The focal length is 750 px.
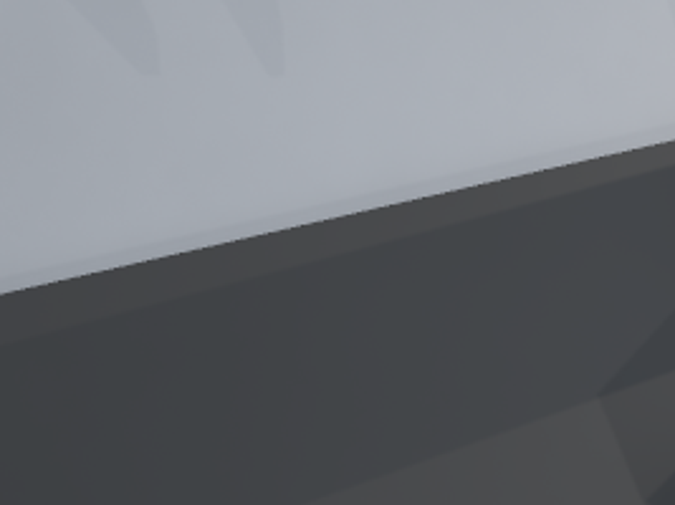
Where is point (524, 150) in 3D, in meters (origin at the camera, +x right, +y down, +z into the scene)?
(0.054, -0.029, 0.213)

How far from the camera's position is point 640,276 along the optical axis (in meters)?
0.21

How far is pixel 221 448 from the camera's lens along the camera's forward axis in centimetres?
23.3

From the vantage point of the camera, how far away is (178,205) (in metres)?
0.23

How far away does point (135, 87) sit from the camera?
0.23 metres

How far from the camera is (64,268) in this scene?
0.778 feet

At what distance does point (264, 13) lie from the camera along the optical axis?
0.22 m

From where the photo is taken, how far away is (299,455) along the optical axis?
229mm

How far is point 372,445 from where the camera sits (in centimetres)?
22.5

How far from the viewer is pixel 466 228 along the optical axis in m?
0.21
